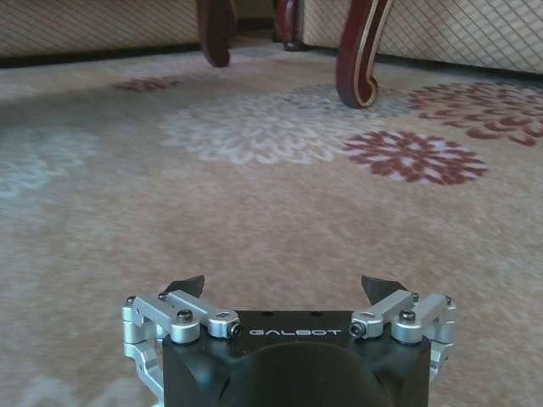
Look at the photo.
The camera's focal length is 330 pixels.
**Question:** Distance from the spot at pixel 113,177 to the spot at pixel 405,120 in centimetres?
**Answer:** Roughly 54.5 cm.

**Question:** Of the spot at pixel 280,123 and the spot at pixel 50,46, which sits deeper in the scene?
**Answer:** The spot at pixel 50,46.

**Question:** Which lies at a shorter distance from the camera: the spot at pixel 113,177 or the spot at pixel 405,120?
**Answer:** The spot at pixel 113,177.

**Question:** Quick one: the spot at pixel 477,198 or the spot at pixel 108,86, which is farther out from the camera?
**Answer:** The spot at pixel 108,86.

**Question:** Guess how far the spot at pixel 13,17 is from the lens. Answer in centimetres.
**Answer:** Roughly 115.2 cm.

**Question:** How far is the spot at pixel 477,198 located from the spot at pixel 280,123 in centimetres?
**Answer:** Roughly 36.9 cm.

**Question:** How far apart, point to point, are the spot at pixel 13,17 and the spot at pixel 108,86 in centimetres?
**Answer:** Roughly 57.8 cm.

